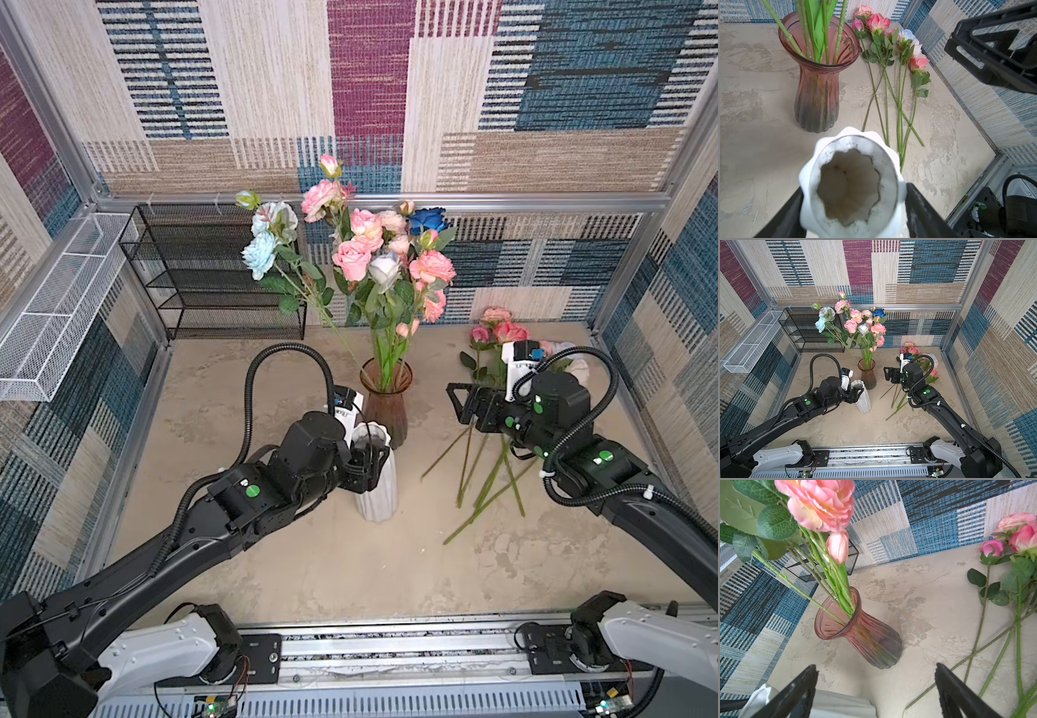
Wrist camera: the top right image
Operator: What's the distance from my viewpoint to the surface at (767, 88), in cm? Roughly is fine.
Robot: Along the camera's viewing axis, the surface at (767, 88) is 30 centimetres out.
Operator: how far away is the surface at (884, 215) from the camera in this shot
Measure in cm. Roughly is fine.
Robot: Looking through the camera, the surface at (884, 215) is about 8 centimetres away.
Operator: i need the depth for the surface at (968, 150)
Measure in cm. Roughly is fine.
Robot: The distance between the camera and the surface at (968, 150) comes out to 53 centimetres.
Operator: For this image, determine the depth of the surface at (735, 59). Measure in cm. Roughly is fine.
Robot: The distance between the lens and the surface at (735, 59) is 29 centimetres.
Operator: Along the viewing direction, how far away is the surface at (722, 205), in cm? Roughly is fine.
Robot: The distance from the camera to the surface at (722, 205) is 20 centimetres.
Operator: Find the distance between the surface at (973, 98) and the camera. Measure in cm. Roughly is fine.
Robot: The depth of the surface at (973, 98) is 63 centimetres.
Operator: More than 10 centimetres between the camera and the surface at (1012, 64)? True or false?
Robot: True
